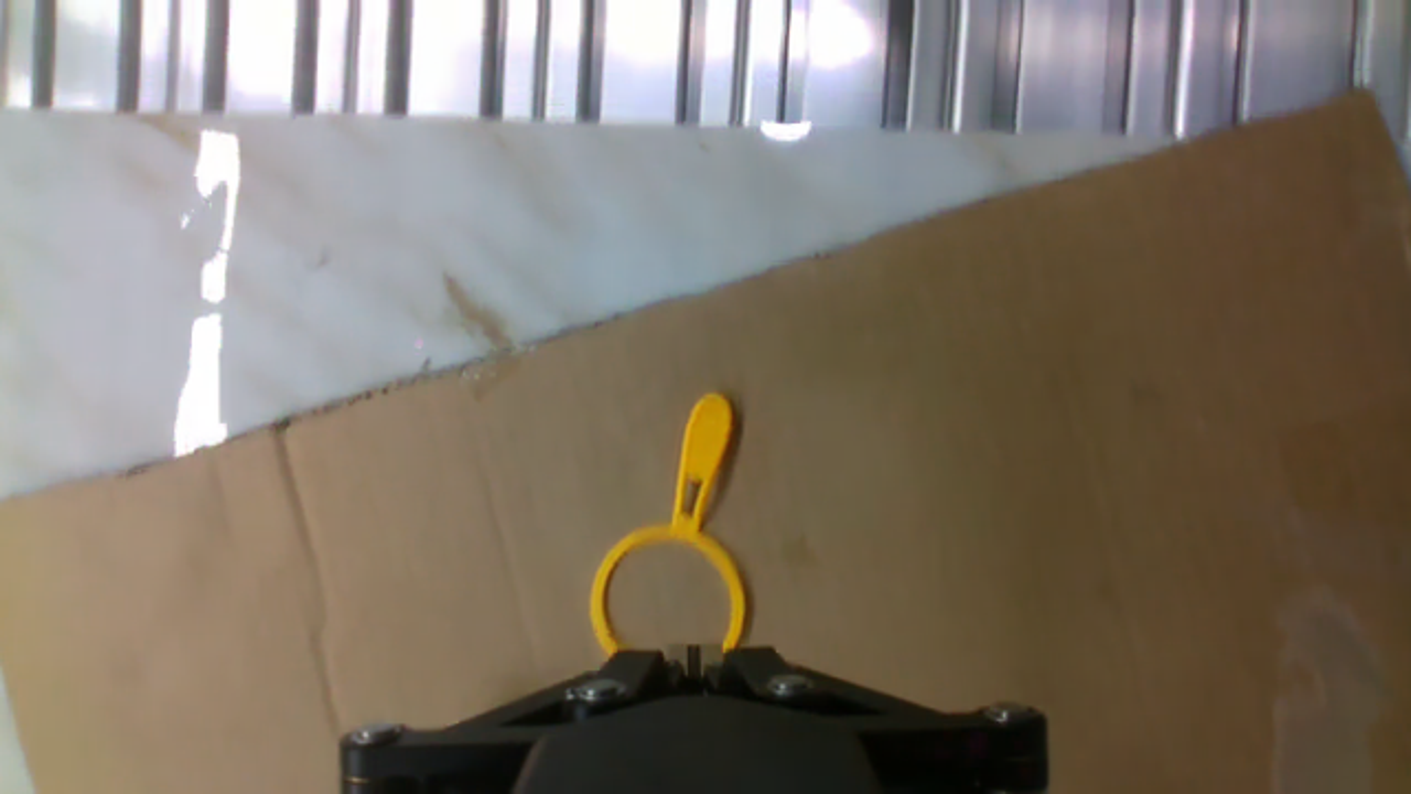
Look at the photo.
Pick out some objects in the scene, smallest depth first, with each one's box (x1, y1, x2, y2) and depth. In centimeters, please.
- brown cardboard sheet: [0, 97, 1411, 794]; 34.9 cm
- yellow plastic ring tool: [591, 395, 747, 655]; 36.5 cm

